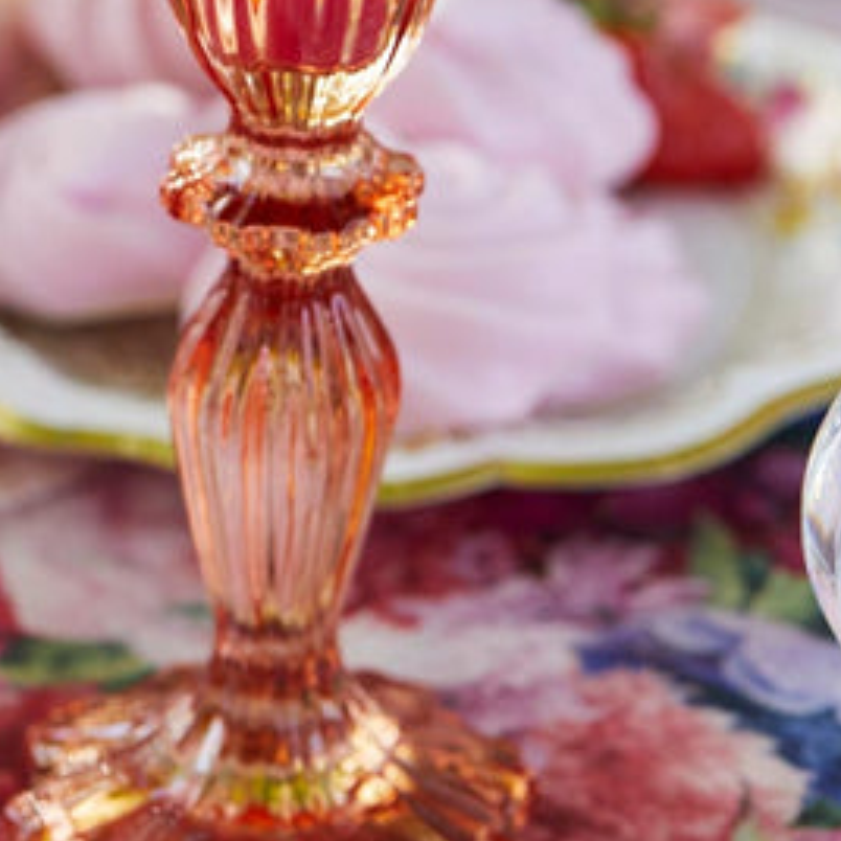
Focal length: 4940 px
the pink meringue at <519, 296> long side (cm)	9
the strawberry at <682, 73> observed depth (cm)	96
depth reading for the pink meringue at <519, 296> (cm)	84
